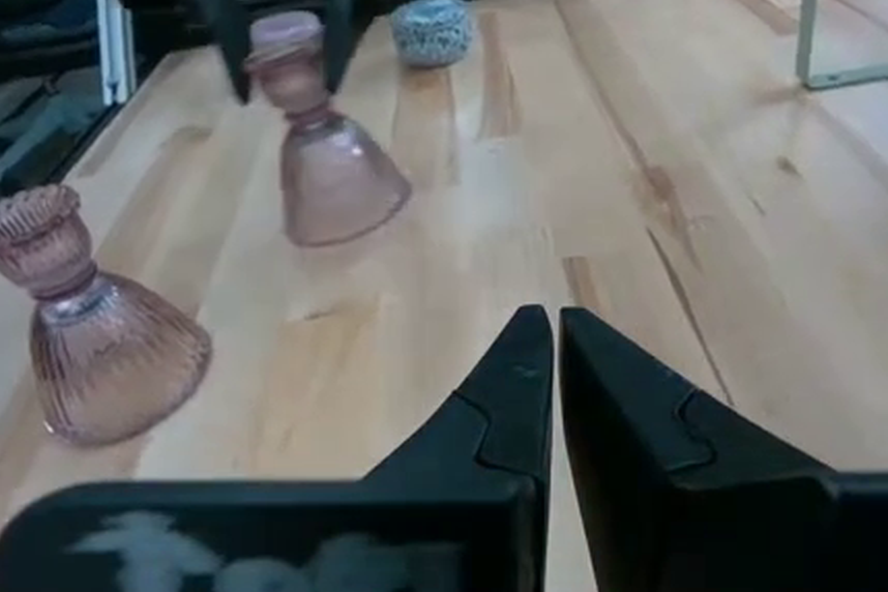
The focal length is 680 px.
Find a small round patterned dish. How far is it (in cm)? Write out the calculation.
Location: (433, 21)
Edges: (394, 38), (471, 25)
Span in the image = sqrt((471 - 394)**2 + (38 - 25)**2) = 78 px
Real span ~ 6.0 cm
Distance = focal length * real span / span in the image = 680 * 6.0 / 78 = 52.3 cm
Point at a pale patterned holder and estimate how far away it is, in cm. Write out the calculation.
Location: (121, 348)
Edges: (39, 188), (149, 427)
Span in the image = sqrt((149 - 39)**2 + (427 - 188)**2) = 263 px
Real span ~ 10.2 cm
Distance = focal length * real span / span in the image = 680 * 10.2 / 263 = 26.4 cm
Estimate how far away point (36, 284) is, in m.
0.243
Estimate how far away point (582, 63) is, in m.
0.494
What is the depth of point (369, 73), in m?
0.531
